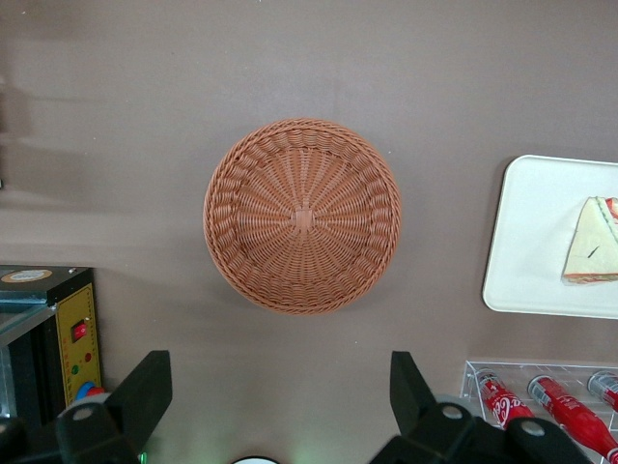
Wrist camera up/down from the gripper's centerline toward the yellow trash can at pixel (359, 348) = Not in this picture
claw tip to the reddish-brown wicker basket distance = 17 inches
